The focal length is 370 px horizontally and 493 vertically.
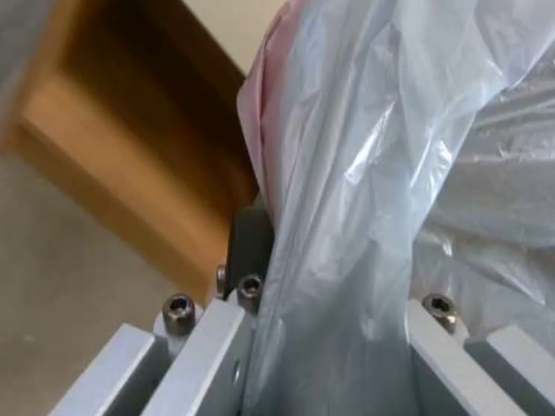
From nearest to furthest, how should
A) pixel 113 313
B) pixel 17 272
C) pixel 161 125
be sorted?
pixel 17 272
pixel 113 313
pixel 161 125

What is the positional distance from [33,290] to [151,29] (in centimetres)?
35.8

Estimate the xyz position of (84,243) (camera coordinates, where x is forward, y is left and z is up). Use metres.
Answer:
(0.439, 0.241, -0.033)

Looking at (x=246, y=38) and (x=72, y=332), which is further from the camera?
(x=72, y=332)

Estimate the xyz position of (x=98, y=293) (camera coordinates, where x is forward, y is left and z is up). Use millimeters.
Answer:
(431, 219, -78)

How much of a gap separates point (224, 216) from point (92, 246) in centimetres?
19.0

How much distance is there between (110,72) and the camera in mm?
482

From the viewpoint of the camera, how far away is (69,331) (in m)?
0.394

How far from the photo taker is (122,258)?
471mm

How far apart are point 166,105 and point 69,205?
182 millimetres

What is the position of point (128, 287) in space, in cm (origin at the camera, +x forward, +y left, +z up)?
(46.4, 19.5, -7.8)

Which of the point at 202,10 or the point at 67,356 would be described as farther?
the point at 67,356

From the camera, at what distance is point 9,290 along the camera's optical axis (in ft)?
1.194

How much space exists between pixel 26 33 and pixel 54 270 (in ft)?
0.898

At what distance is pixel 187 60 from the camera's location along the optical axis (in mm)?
632

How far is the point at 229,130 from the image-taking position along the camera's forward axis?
650 millimetres

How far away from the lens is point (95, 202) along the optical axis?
44.1 centimetres

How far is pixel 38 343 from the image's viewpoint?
0.368 metres

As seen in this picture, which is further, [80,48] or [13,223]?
[80,48]

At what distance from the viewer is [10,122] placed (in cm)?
37.7

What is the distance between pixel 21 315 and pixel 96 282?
0.085 m

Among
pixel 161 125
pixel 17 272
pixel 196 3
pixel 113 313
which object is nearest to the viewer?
pixel 196 3

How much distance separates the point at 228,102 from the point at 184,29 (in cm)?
12.7
